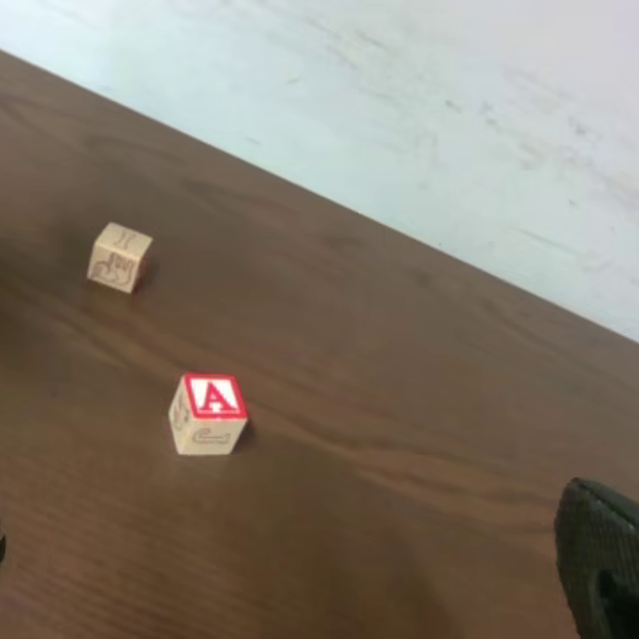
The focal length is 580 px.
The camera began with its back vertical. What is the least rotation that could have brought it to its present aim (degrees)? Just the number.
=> 33
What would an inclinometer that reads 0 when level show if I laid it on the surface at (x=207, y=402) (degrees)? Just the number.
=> 1
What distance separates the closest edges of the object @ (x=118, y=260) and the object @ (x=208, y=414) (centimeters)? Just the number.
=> 9.6
